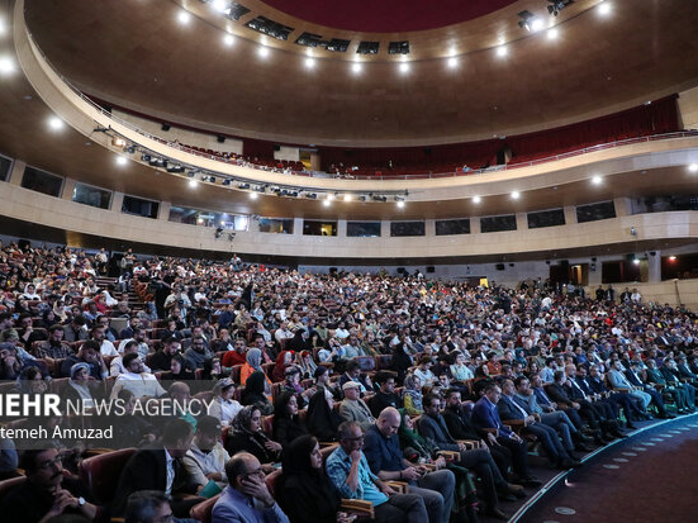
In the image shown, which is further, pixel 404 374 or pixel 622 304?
pixel 622 304

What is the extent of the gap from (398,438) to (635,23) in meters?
15.2

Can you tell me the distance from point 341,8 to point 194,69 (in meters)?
5.53

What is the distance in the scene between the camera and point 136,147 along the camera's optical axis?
1242 centimetres

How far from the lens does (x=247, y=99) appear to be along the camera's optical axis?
17403 mm

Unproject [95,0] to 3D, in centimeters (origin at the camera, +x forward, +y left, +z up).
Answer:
(1157, 657, 676)

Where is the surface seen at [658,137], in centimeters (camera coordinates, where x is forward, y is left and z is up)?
(1407, -931, 375)

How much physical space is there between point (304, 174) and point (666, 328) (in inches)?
497

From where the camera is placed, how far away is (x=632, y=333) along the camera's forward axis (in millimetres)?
10874

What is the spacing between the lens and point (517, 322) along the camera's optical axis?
37.3 feet

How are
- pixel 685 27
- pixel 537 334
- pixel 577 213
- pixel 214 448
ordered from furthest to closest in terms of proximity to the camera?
pixel 577 213, pixel 685 27, pixel 537 334, pixel 214 448

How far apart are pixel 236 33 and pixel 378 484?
1427 cm

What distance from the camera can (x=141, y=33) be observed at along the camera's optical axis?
13097 millimetres

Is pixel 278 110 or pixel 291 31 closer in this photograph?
pixel 291 31

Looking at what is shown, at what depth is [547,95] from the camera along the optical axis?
17290 millimetres

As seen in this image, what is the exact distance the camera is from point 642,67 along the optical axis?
1548cm

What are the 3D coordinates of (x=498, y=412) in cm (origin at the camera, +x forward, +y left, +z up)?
(452, -146, -148)

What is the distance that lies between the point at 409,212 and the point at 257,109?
7.37 meters

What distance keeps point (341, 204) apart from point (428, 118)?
5.49 m

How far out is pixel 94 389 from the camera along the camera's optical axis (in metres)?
3.48

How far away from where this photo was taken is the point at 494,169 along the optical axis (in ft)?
56.4

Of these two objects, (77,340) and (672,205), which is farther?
(672,205)

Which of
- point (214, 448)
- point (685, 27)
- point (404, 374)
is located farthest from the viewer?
point (685, 27)
